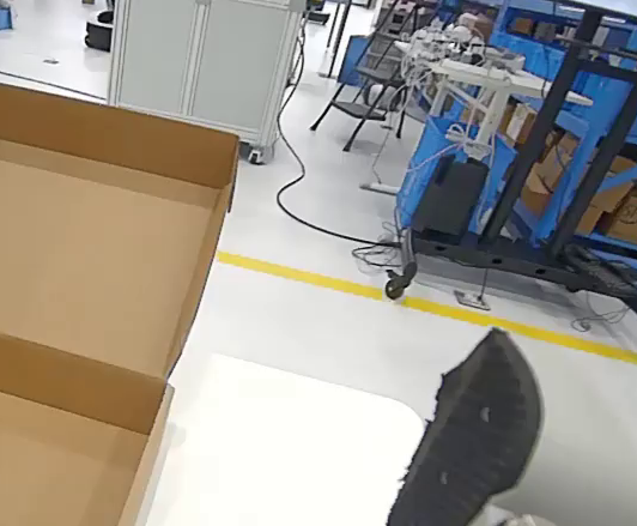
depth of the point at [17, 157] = 0.54m
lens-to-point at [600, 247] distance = 2.78m
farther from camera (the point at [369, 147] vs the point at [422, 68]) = The point at [369, 147]
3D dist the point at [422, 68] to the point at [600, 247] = 1.10m
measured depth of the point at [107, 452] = 0.47m
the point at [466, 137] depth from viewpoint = 2.44m
